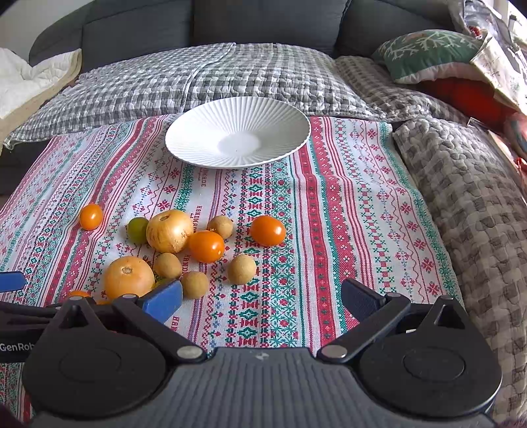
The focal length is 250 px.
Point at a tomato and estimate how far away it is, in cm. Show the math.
Position in the image: (267, 230)
Endpoints: (251, 224), (284, 239)
Size in the image = √((284 − 251)² + (239 − 224)²) = 36 px
True size ≈ 3.5 cm
Distance = focal length × true size ÷ size in the image = 250 × 3.5 ÷ 36 = 24.3 cm
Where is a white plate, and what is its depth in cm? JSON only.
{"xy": [233, 132], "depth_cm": 37.5}
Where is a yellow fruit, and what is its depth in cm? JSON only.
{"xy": [128, 274], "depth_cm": 18.9}
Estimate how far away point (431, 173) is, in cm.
29.6
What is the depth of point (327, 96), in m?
0.396
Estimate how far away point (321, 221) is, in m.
0.264
